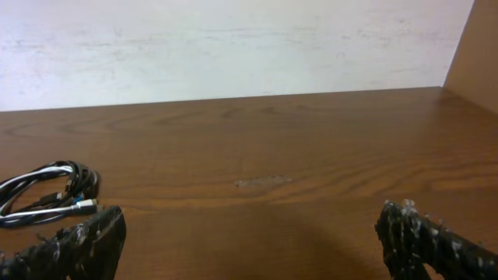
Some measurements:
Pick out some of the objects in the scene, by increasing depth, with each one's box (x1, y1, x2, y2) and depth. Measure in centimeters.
1. white cable: [0, 199, 97, 222]; 31.8 cm
2. black cable: [0, 161, 100, 228]; 33.9 cm

